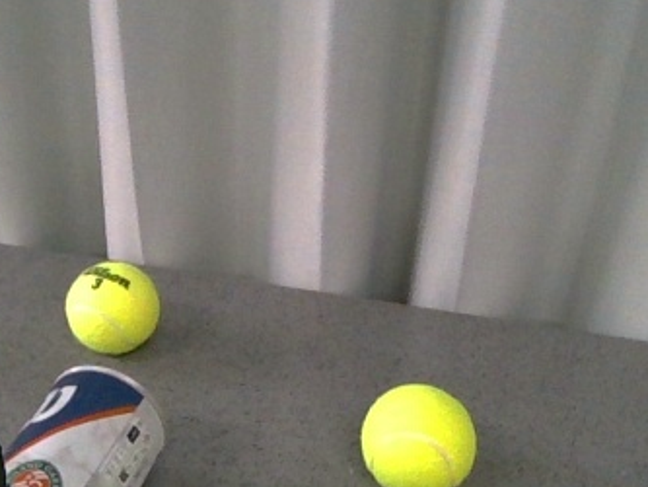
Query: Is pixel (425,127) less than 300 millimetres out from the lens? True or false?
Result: False
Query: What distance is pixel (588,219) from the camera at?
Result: 659 millimetres
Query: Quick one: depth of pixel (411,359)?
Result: 605 millimetres
